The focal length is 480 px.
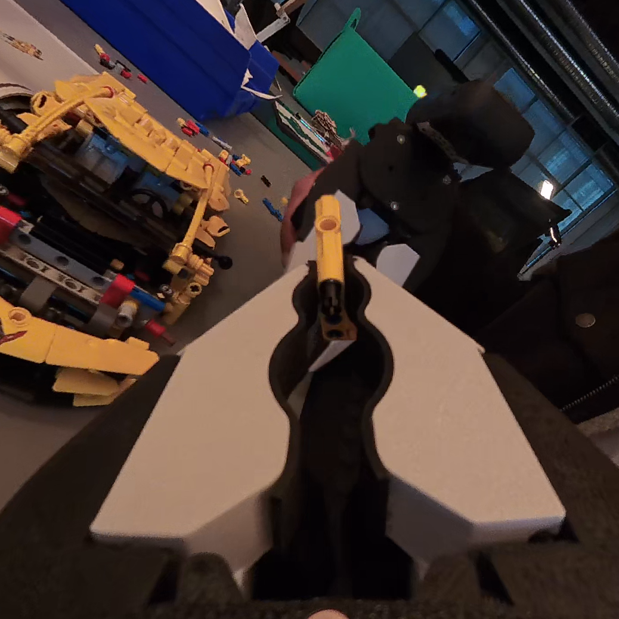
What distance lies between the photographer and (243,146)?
643 millimetres

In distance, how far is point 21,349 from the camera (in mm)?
164

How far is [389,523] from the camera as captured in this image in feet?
0.239

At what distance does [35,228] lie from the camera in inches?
8.03

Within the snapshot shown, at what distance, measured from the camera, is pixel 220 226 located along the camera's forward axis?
0.980 feet

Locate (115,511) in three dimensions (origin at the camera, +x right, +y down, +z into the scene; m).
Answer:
(-0.026, 0.028, 0.068)

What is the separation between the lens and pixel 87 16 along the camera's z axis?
0.550 metres

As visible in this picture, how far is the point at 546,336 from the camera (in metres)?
0.372

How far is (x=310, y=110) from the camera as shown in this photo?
58.44 inches

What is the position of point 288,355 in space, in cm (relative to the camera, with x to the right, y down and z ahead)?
(-0.4, 0.9, 9.9)

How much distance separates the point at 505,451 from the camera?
0.241 feet

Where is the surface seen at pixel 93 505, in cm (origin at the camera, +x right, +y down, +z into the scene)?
(-3.0, 2.7, 6.9)
